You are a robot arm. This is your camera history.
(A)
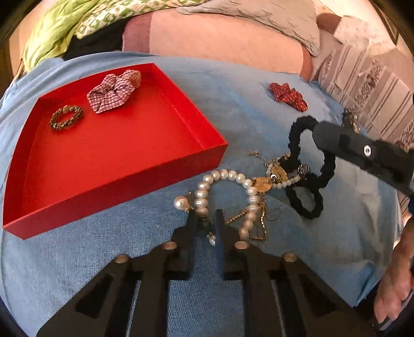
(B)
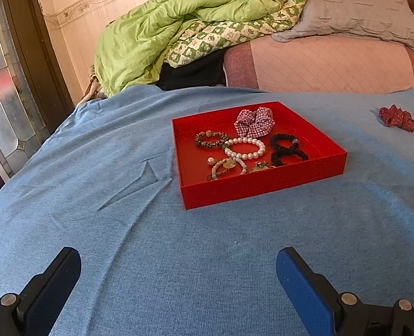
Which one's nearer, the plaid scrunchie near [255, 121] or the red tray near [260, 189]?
the red tray

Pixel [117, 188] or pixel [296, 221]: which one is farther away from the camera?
pixel [117, 188]

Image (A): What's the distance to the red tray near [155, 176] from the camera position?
12.2 centimetres

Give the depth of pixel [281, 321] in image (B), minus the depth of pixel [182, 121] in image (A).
-4.1 centimetres

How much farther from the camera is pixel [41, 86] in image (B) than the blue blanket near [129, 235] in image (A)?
77.9 centimetres

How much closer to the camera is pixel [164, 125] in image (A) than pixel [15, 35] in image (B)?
48.8 centimetres

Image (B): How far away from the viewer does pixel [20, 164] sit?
79.8 centimetres

